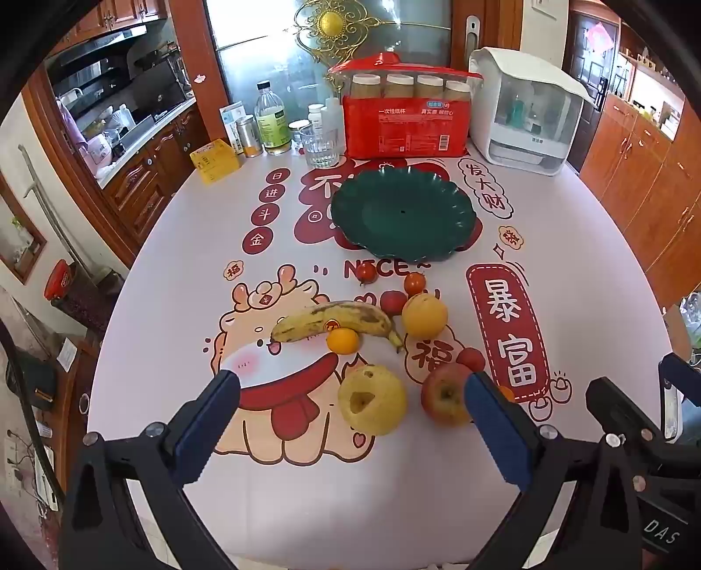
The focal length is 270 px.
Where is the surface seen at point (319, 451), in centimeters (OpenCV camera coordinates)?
(-3.1, 16.5, 25.4)

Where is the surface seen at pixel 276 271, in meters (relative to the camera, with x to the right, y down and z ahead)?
(-0.108, -0.039, 0.388)

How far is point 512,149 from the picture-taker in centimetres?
48.0

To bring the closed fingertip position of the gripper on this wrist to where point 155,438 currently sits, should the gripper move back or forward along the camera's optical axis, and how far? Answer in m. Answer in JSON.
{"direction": "back", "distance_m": 0.071}

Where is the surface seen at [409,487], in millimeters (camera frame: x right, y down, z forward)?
(63, 199, 225)

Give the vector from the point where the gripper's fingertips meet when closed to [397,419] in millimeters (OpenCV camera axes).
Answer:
(45, 78, 99)

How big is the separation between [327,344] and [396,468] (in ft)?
0.55

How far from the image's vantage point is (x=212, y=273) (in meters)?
0.40

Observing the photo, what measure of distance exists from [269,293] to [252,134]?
0.46 meters

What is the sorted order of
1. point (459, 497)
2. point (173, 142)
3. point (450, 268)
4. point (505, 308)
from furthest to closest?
point (173, 142) → point (450, 268) → point (505, 308) → point (459, 497)

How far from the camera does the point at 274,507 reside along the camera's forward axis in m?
0.22

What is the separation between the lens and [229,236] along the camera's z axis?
1.445ft

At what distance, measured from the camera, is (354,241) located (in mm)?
374

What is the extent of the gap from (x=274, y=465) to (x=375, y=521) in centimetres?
12.6

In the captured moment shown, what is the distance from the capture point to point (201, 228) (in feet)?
1.53

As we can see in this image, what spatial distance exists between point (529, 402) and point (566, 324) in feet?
0.47

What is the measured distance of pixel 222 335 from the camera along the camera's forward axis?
33.7 centimetres

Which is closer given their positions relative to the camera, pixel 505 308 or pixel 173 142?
pixel 505 308

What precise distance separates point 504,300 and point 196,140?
2150mm

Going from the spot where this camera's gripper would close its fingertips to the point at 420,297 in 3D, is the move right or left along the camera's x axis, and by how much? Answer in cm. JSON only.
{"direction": "right", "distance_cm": 7.9}

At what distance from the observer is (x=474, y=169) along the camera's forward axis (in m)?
0.52

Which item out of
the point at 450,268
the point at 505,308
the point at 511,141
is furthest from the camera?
the point at 511,141

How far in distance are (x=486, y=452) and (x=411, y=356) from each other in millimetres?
149

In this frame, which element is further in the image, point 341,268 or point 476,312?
point 341,268

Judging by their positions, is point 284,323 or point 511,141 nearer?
point 284,323

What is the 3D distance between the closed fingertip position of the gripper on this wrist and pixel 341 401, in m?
0.14

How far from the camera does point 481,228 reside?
1.350ft
